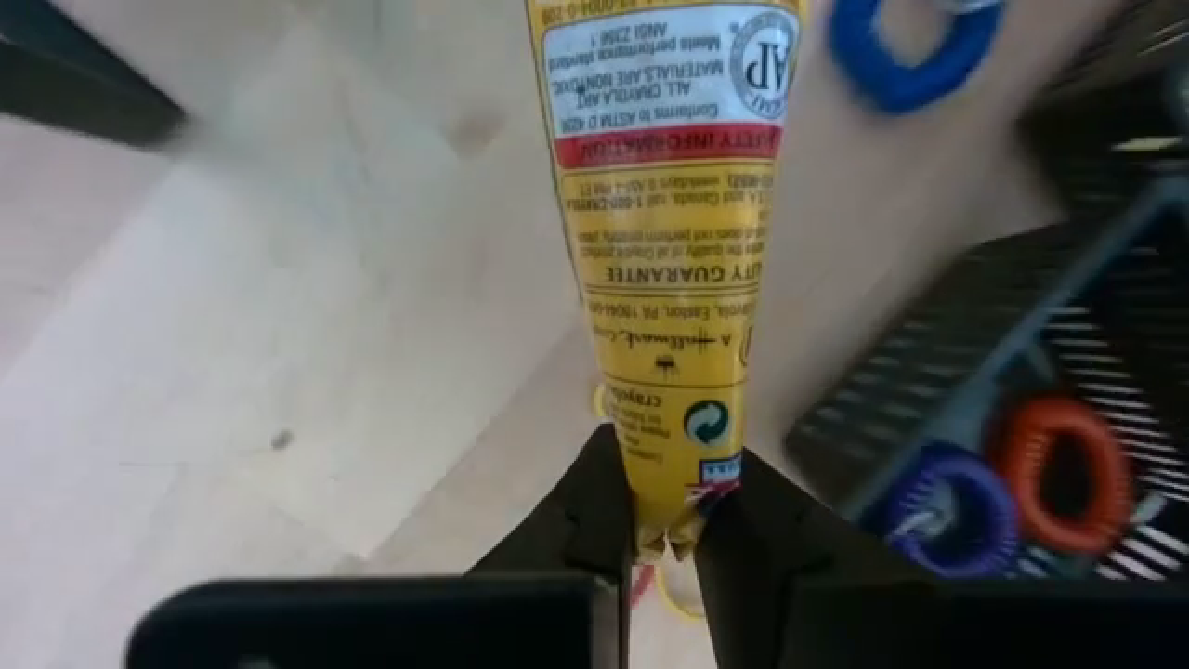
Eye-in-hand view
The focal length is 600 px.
camera to the yellow packet located at <662, 71> distance pls
(in m) Roughly is fine. Format: JSON

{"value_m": 0.06}

More than 0.06 metres wide: is that true of the orange coil located at <1054, 417>? Format: JSON

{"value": false}

What's the depth to the orange coil located at <1054, 417> in m? Roughly is fine. Format: JSON

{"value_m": 0.19}

How far back from the lens is the black basket located at <1100, 314> in m? Roughly is fine. Format: JSON

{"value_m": 0.17}

